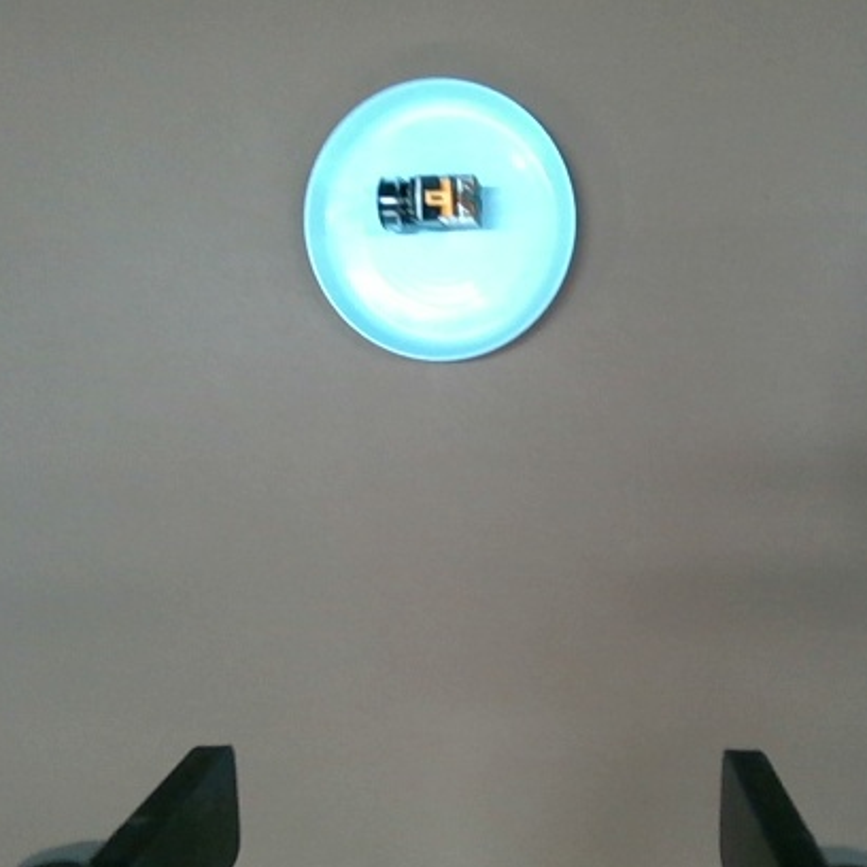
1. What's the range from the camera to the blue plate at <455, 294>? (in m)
0.58
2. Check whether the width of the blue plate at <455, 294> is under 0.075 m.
nope
